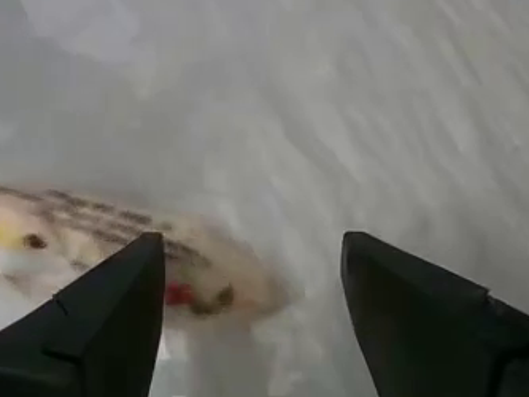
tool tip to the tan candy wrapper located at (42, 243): 2 in
